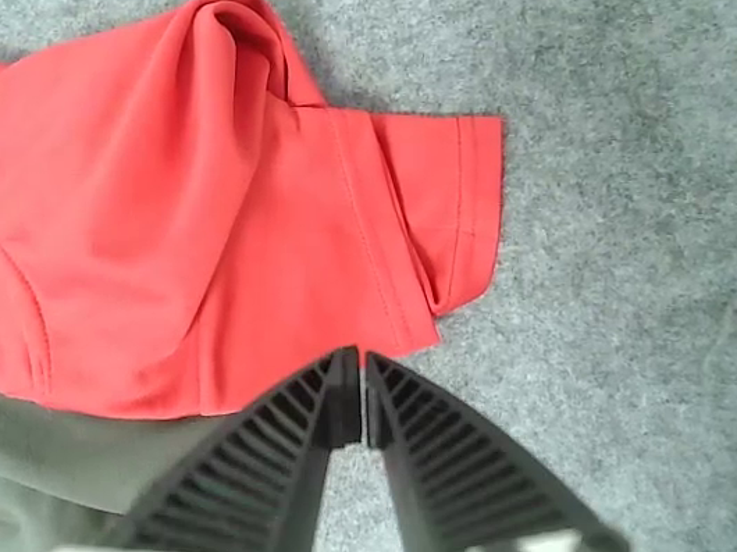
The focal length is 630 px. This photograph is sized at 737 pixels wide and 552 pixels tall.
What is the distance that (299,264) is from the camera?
25.5 centimetres

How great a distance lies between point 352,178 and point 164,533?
0.192 meters

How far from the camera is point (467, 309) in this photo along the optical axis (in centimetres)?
27.5

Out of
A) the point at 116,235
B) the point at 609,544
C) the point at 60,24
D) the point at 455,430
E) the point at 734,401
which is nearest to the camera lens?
the point at 609,544

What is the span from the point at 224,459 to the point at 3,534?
0.683 ft

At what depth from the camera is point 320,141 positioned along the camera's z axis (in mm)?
257

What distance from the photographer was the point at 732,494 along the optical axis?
254 mm

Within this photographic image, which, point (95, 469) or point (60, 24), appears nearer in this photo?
point (95, 469)

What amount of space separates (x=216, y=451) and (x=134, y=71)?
18.8 cm

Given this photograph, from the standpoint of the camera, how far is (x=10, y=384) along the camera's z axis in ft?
0.783

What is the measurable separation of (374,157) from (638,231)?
11.4 centimetres

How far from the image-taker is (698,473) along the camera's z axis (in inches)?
10.09

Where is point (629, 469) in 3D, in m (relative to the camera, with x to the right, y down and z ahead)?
(0.110, 0.081, 0.263)

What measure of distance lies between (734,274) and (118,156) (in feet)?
0.791

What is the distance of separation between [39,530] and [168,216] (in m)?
0.126

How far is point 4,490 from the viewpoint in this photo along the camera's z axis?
0.239 m

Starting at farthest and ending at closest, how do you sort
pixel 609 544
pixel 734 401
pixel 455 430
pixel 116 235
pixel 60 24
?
pixel 60 24 > pixel 734 401 > pixel 116 235 > pixel 455 430 > pixel 609 544

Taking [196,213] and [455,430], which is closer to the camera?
[455,430]

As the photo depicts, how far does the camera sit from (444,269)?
10.53 inches

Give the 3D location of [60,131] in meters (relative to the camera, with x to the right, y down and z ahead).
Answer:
(-0.119, -0.056, 0.247)

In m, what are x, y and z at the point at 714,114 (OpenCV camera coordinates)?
(0.140, -0.065, 0.248)

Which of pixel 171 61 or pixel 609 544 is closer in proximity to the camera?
pixel 609 544

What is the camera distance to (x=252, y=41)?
252mm
